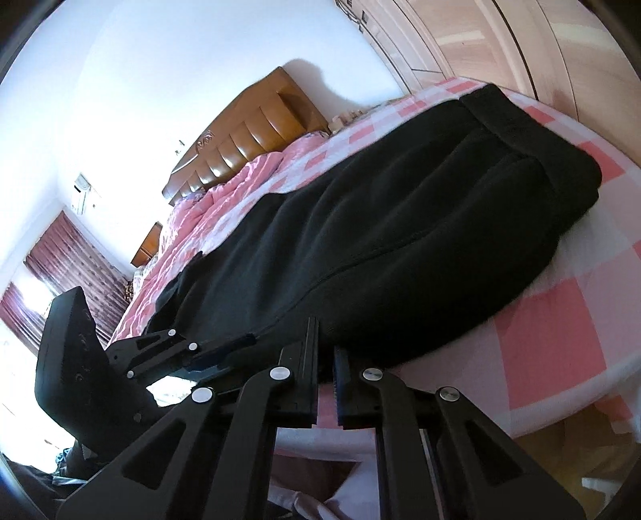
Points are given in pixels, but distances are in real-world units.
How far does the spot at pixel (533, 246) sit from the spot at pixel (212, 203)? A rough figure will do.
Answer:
1.8m
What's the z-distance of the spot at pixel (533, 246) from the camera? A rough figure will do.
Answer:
0.1m
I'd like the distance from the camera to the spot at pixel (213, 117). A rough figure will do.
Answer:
1.6m
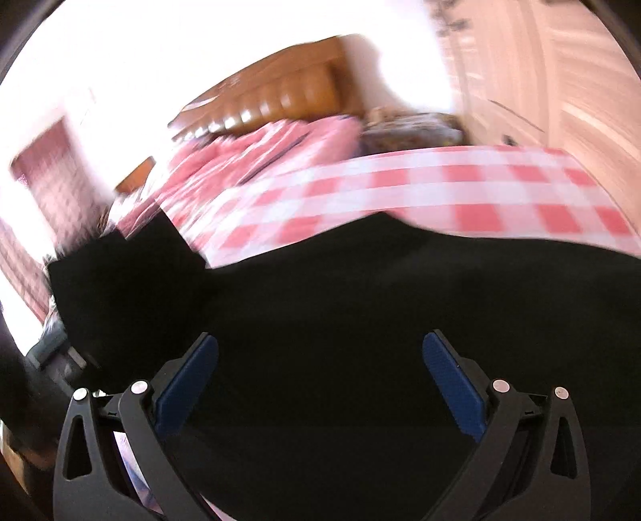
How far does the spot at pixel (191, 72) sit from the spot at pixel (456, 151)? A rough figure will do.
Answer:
2.2m
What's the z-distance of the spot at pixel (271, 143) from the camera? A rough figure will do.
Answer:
1.1m
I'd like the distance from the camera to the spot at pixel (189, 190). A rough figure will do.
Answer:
0.9m
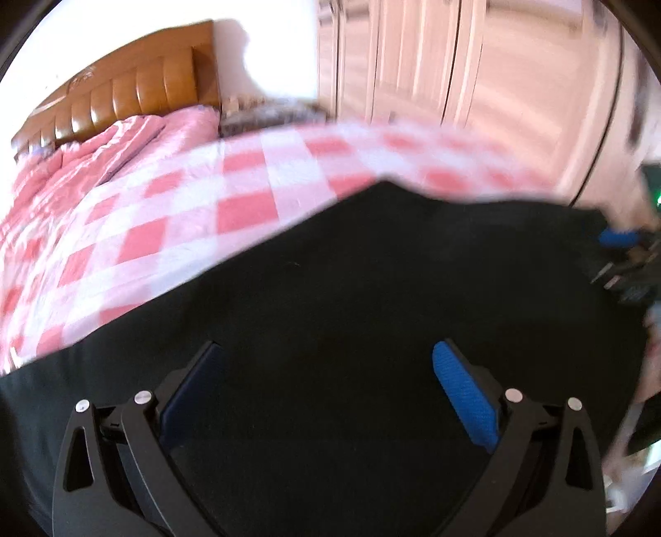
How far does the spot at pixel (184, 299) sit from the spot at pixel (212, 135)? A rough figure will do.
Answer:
1.0m
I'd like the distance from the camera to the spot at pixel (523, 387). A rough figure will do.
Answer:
0.1m
